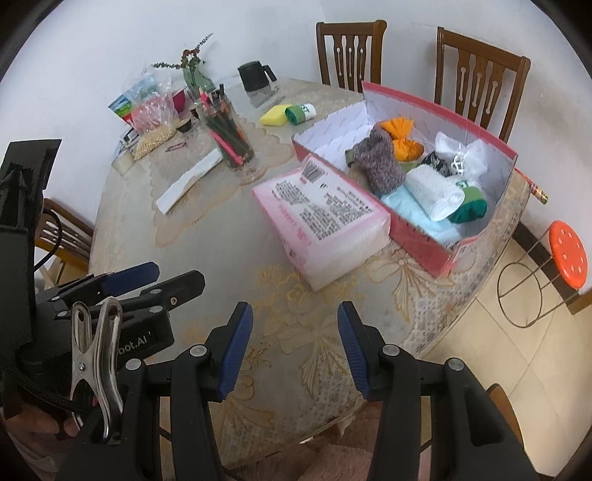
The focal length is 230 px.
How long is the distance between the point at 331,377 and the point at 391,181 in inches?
7.95

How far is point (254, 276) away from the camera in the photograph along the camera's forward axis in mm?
264

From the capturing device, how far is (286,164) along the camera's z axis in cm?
36.2

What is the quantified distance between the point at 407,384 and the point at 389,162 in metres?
0.21

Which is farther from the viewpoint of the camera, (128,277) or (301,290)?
(301,290)

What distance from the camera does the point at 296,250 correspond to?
20.2 cm

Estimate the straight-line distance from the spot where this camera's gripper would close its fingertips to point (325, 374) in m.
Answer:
0.10

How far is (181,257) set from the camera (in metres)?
0.31

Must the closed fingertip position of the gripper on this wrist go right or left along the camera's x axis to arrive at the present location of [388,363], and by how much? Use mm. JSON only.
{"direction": "right", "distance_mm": 32}

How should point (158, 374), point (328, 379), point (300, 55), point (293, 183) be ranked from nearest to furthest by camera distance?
point (158, 374), point (328, 379), point (293, 183), point (300, 55)

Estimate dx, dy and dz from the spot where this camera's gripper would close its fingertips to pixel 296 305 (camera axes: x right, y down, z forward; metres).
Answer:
(-0.001, 0.023, 0.104)

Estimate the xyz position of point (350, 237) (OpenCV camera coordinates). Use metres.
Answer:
(0.047, -0.010, 0.195)

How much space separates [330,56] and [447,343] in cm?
148.5

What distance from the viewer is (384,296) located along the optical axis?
0.699 ft

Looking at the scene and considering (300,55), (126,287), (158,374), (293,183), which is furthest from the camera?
(300,55)

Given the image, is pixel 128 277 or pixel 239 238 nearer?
pixel 128 277

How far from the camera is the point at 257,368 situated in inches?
8.13

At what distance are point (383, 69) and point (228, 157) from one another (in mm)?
1163

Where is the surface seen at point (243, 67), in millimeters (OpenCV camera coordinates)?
(-182, -627, 589)

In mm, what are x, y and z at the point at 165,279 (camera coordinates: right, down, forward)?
(-196, 46, 301)

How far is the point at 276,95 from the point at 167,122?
39.5cm

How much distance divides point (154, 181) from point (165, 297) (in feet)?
1.67

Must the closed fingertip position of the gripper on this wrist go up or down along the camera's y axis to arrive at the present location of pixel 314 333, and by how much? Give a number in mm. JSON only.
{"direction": "down", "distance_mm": 48}

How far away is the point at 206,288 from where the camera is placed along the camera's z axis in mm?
273

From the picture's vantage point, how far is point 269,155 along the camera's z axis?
391 millimetres

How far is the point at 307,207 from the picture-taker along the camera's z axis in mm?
225

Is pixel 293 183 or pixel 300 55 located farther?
pixel 300 55
